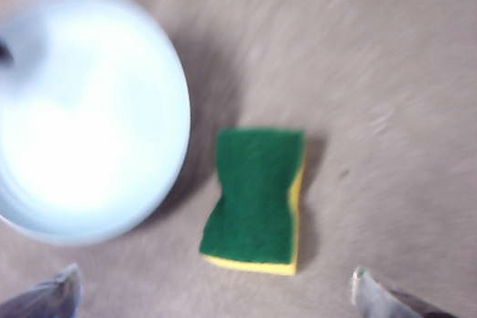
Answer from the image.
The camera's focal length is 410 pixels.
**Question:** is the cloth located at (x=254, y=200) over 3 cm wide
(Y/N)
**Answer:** Y

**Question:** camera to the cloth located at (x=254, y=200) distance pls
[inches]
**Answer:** ~11.3 in

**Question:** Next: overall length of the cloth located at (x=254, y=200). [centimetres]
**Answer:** ~10.4 cm

